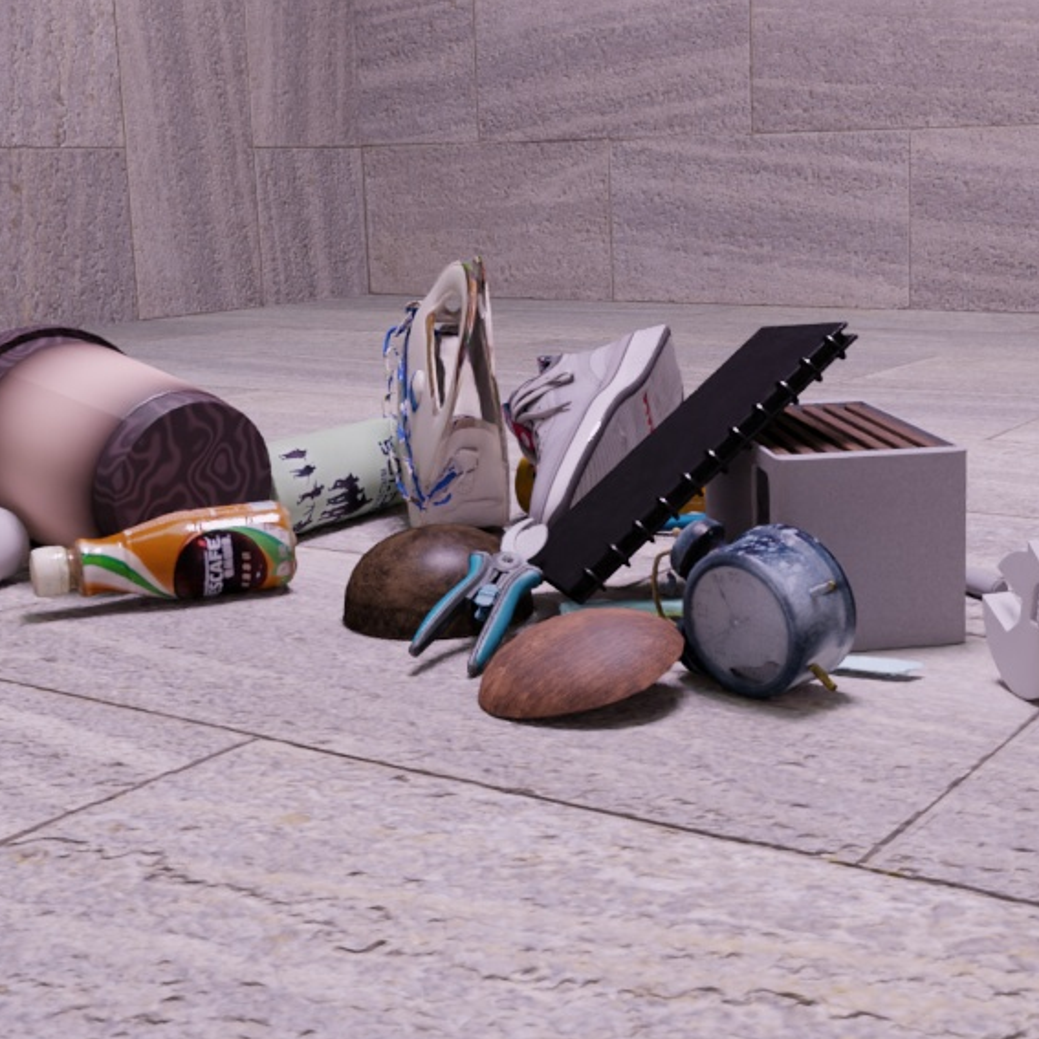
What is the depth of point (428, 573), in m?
1.042
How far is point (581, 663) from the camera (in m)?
0.882
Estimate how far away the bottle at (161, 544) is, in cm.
111.7
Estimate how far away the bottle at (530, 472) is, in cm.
133.9
